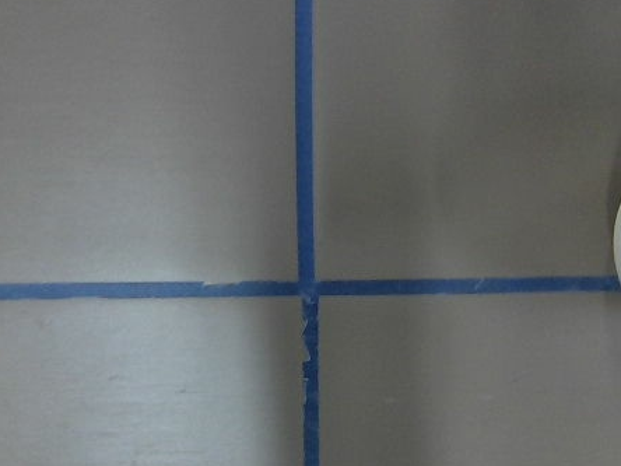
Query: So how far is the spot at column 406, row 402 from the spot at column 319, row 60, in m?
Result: That's roughly 0.216m.
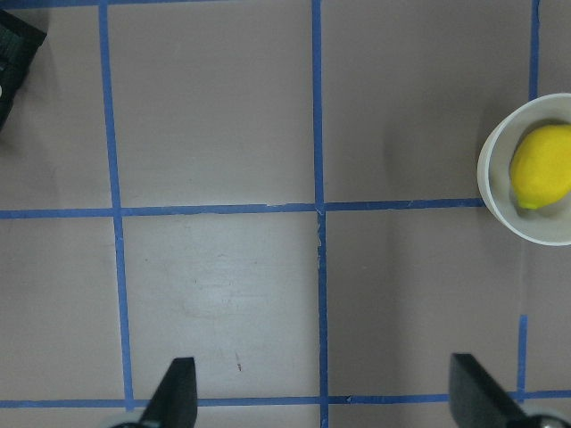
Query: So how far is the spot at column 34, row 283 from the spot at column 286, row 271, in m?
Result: That's roughly 0.307m.
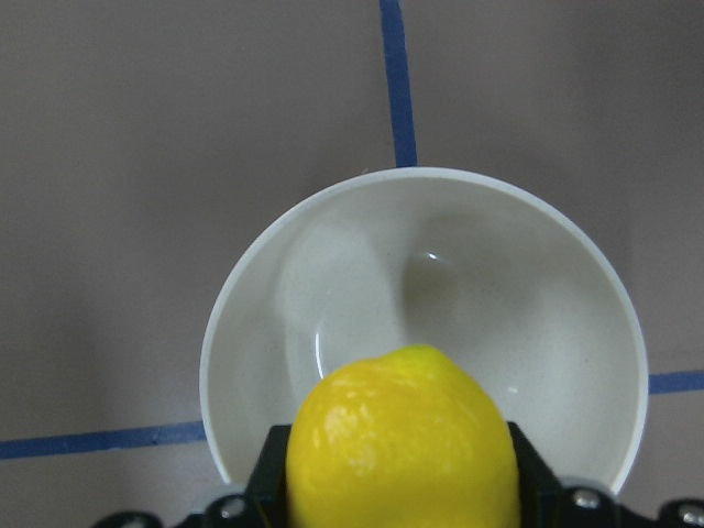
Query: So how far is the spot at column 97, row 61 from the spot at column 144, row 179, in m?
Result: That's roughly 0.059m.
